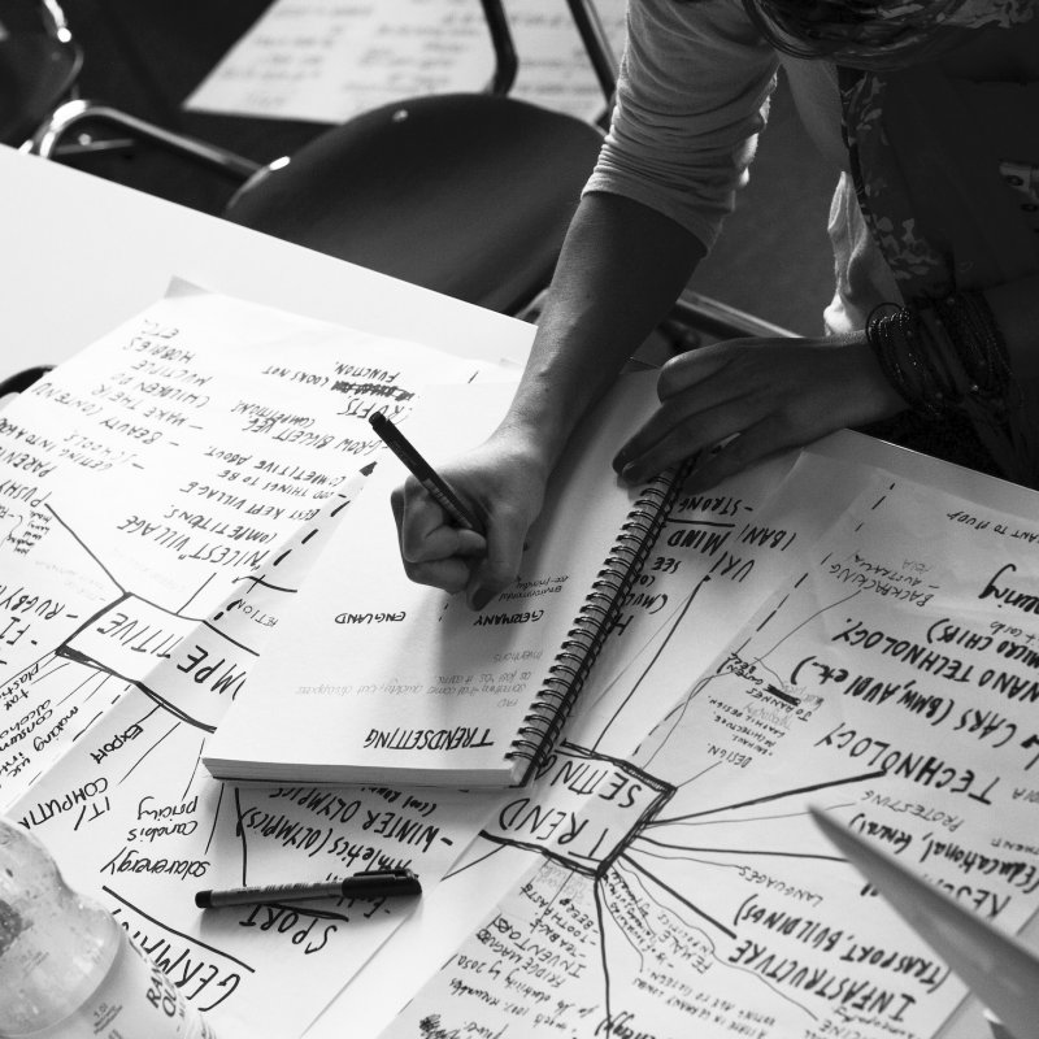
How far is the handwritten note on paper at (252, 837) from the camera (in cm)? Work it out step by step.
Opposite edges: (116, 707), (382, 948)
Physical span across the line of sight ≈ 22.6 cm
Span in the image = √((382 − 116)² + (948 − 707)²) = 359 px
Focal length ≈ 2760 px
Distance = focal length × physical span / span in the image = 2760 × 22.6 / 359 = 173.7 cm
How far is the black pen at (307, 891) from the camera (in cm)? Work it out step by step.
Opposite edges: (194, 899), (420, 881)
Physical span across the line of sight ≈ 13.9 cm
Span in the image = √((420 − 194)² + (899 − 881)²) = 227 px
Distance = focal length × physical span / span in the image = 2760 × 13.9 / 227 = 169.0 cm
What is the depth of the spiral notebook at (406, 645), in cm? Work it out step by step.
Opposite edges: (209, 770), (651, 376)
Physical span across the line of sight ≈ 38.6 cm
Span in the image = √((651 − 209)² + (770 − 376)²) = 592 px
Distance = focal length × physical span / span in the image = 2760 × 38.6 / 592 = 180.0 cm
